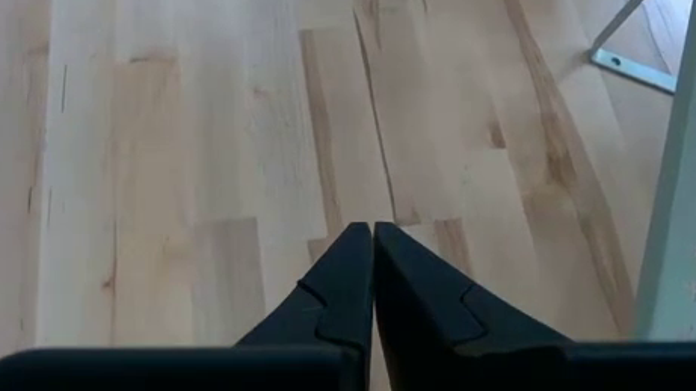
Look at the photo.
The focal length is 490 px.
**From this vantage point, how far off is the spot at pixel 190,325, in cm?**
29.3 centimeters

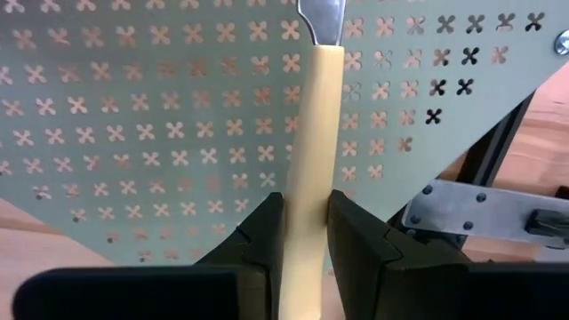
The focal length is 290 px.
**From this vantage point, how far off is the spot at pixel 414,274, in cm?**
4.8 centimeters

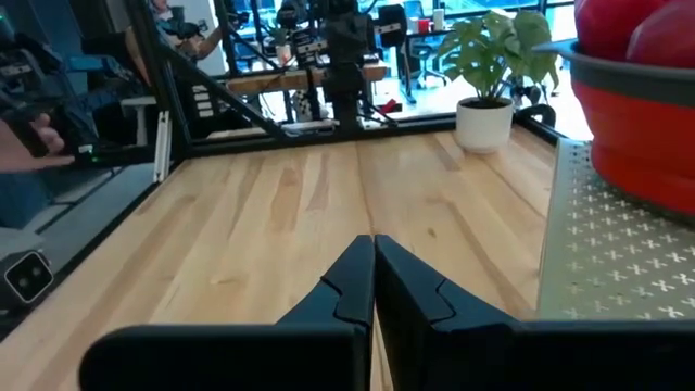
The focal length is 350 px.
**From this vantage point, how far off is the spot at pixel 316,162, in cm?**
67.9 centimeters

